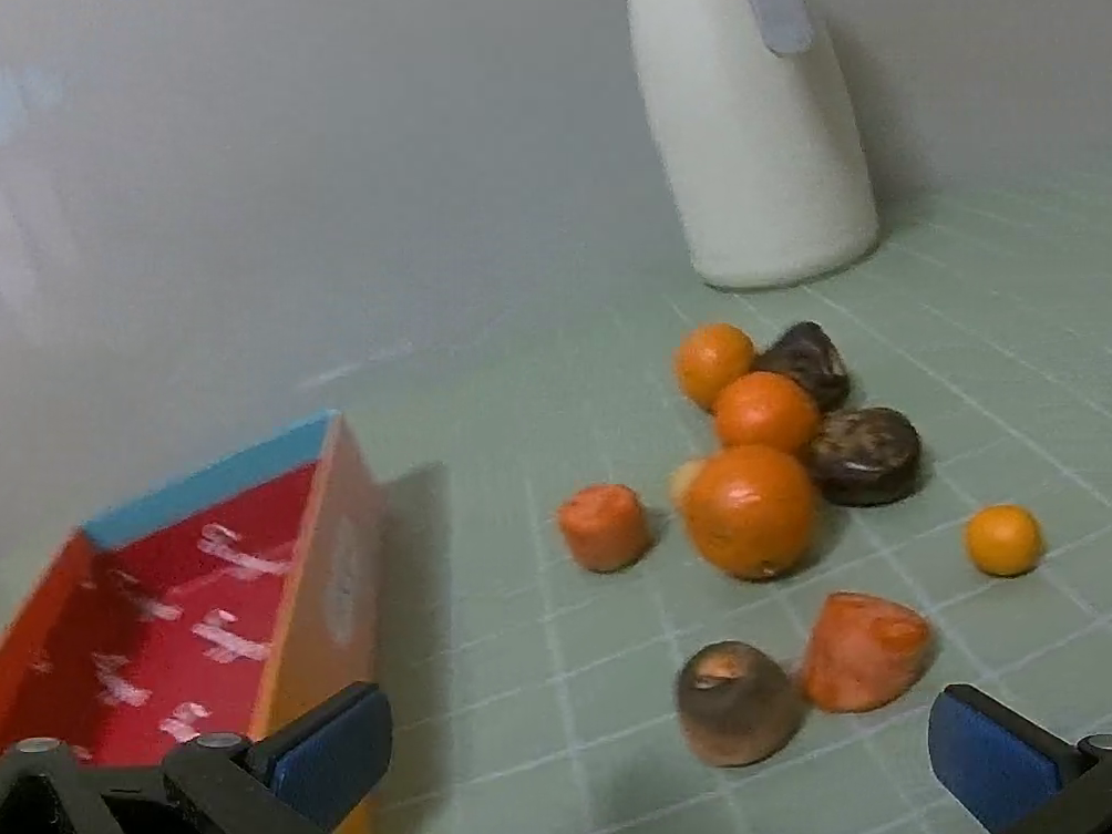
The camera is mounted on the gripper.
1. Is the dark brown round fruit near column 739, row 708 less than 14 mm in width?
No
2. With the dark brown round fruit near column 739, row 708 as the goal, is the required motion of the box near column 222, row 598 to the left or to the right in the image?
Right
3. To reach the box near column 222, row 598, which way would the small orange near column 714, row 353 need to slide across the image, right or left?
Left
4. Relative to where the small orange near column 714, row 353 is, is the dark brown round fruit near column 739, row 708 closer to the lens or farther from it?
Closer
